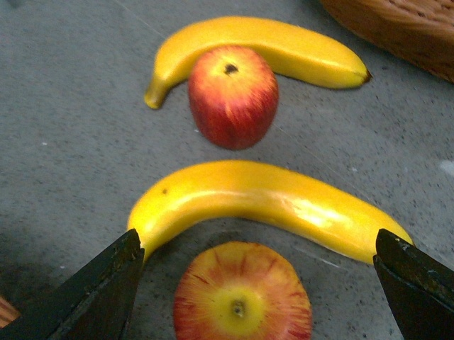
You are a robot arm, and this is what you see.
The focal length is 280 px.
Question: What left-right shift would put the TCP in line with the brown wicker basket at (412, 28), in centimetres?
Answer: right: 14.1 centimetres

Question: how far to strafe and how far to raise or lower to aim at the apple at (240, 290)
In centimetres, please.
Answer: left: 0.3 centimetres / down: 4.4 centimetres

Question: Depth to the banana at (273, 195), please. In centimetres, please.
Answer: approx. 17.9 centimetres

Question: What is the depth gap between the gripper fingertips and the apple at (240, 290), along the approach direction only, in centimetres?
Answer: approx. 1.0 centimetres

Question: am I lined up on the banana at (273, 195) to within 2 centimetres
Answer: no

Question: How far must the jaws travel forward to reach the level of the brown wicker basket at (412, 28), in centimetres?
Answer: approx. 17.7 centimetres

